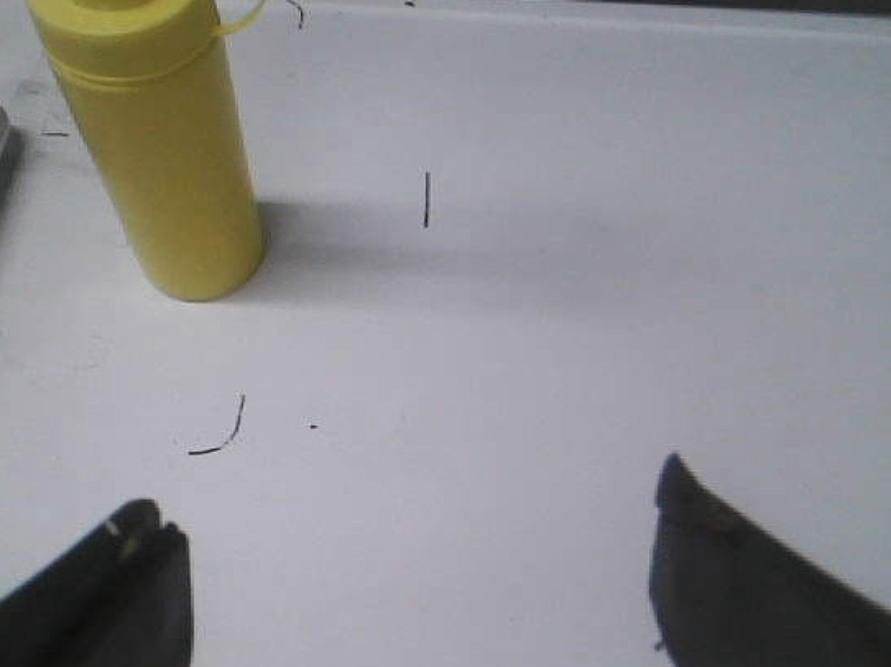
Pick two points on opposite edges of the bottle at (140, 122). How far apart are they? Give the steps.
True size ≈ 5.8 cm
Edge pixels: (84, 138), (233, 96)
Size in the image = √((233 − 84)² + (138 − 96)²) = 155 px
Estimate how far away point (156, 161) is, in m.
0.312
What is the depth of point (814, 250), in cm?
43.5
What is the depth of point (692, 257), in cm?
43.0
